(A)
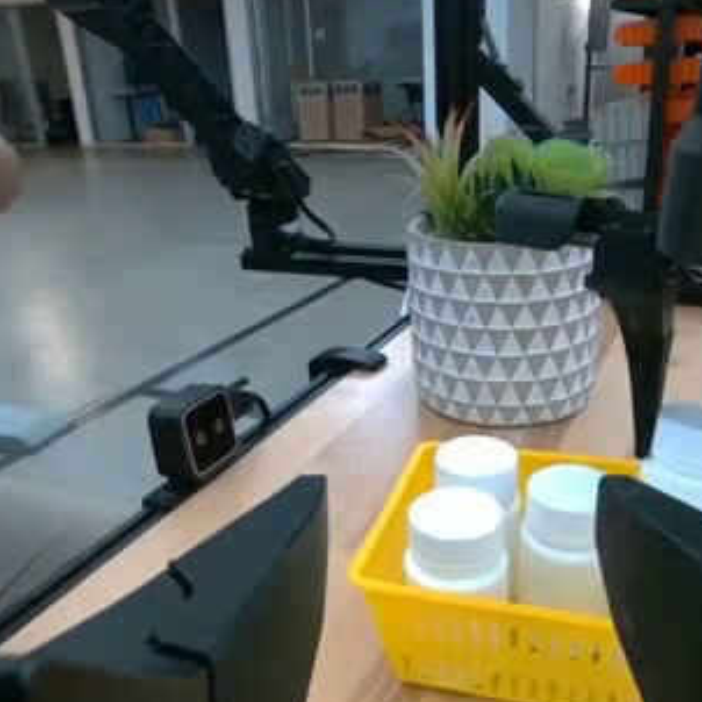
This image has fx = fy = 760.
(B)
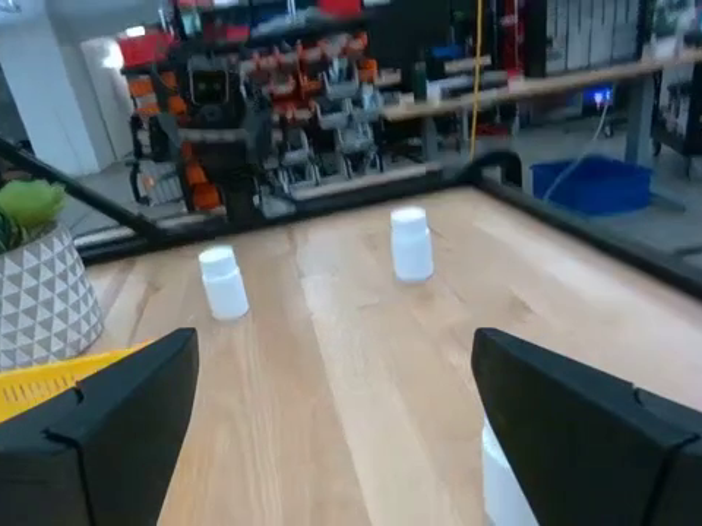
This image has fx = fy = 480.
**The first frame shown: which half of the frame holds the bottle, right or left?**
Right.

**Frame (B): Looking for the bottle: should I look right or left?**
Left.

